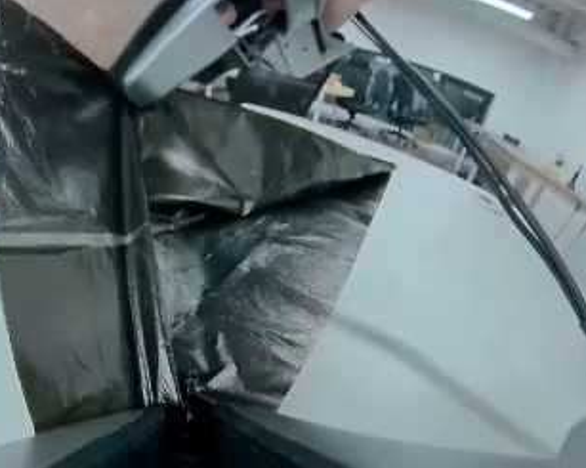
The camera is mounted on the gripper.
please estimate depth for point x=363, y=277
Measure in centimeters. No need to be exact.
around 23 centimeters

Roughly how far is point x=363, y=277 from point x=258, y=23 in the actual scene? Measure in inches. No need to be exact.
around 8 inches

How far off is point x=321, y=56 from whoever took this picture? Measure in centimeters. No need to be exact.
around 23 centimeters

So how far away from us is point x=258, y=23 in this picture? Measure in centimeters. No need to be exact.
around 18 centimeters

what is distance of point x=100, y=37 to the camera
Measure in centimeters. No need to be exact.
around 290 centimeters

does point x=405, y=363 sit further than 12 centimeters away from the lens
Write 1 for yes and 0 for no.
1

